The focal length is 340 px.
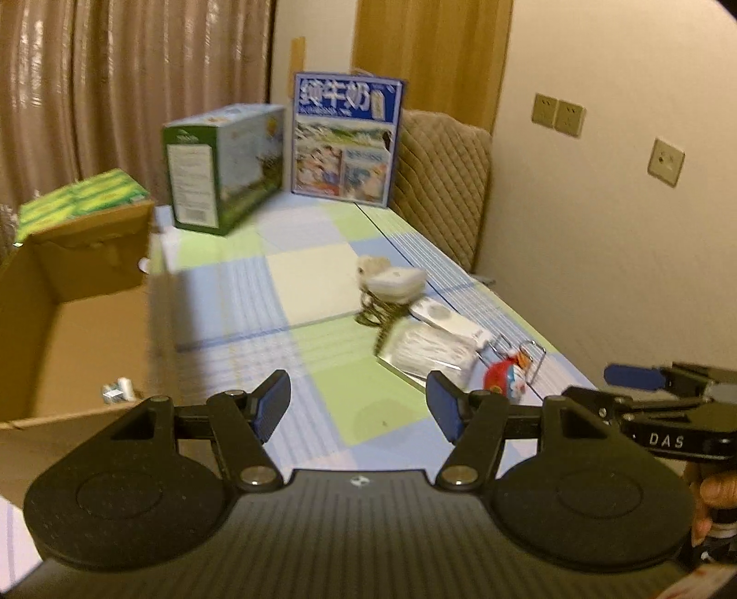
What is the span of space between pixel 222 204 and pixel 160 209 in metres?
0.238

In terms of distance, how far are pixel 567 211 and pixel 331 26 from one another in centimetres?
80.1

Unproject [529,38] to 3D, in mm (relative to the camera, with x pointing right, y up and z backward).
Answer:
(495, 741, -707)

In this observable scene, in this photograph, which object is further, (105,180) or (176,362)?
(105,180)

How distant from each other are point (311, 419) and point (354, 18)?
2.623 feet

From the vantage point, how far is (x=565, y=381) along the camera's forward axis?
366 millimetres

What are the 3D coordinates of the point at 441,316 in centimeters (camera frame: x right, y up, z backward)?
(10.5, -3.1, -43.4)

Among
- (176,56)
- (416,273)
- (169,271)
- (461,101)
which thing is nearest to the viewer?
(416,273)

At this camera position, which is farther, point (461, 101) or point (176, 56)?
point (176, 56)

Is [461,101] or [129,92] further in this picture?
[129,92]

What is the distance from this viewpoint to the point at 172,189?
540mm

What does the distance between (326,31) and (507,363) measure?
0.901 metres

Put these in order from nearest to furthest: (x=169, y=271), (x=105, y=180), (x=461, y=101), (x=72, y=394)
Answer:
(x=72, y=394), (x=169, y=271), (x=105, y=180), (x=461, y=101)

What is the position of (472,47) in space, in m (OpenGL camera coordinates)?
(0.316, 0.686, -0.745)

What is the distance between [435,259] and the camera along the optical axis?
581 millimetres

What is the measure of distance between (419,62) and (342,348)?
742 millimetres

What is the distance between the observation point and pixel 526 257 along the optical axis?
0.964 m

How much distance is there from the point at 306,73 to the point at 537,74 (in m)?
0.657

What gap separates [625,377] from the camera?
200 mm

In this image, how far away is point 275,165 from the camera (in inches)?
28.09

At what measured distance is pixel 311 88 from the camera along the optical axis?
23.95 inches

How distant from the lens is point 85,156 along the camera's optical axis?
998 millimetres

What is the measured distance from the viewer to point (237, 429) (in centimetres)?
7.8
